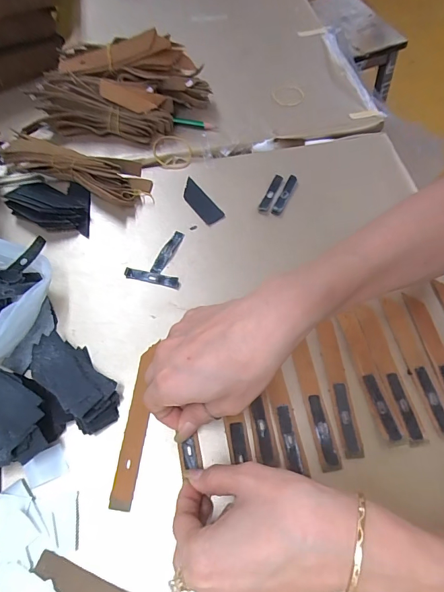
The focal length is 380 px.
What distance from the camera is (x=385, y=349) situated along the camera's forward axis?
1.063 ft

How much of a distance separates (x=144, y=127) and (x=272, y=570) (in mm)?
420

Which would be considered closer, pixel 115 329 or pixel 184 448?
pixel 184 448

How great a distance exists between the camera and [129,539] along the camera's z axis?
0.857ft

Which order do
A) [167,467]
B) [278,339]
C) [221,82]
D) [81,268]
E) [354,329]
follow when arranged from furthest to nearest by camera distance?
[221,82] > [81,268] > [354,329] > [167,467] > [278,339]

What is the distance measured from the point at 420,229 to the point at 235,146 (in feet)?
0.830

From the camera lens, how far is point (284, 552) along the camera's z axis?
0.190 m

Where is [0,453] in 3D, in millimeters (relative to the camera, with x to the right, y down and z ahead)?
(-152, 108, 260)

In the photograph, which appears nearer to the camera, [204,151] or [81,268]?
[81,268]

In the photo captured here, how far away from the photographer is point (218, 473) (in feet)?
0.817

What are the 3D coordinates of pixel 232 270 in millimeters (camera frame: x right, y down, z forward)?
(10, -25, 364)

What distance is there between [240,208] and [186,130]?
0.428 ft

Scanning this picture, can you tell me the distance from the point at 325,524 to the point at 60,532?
7.28 inches

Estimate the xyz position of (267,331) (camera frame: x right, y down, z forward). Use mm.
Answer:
(27, 21, 227)

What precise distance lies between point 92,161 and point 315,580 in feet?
1.272

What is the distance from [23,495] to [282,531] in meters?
0.189

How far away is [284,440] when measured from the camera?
29.1cm

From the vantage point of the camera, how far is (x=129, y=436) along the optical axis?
0.295 metres

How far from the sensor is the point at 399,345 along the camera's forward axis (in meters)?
0.326

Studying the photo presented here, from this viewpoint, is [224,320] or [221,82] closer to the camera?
[224,320]

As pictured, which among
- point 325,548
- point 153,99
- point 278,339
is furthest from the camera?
point 153,99

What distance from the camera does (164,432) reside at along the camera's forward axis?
0.292m

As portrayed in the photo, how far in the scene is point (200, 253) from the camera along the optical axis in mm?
374
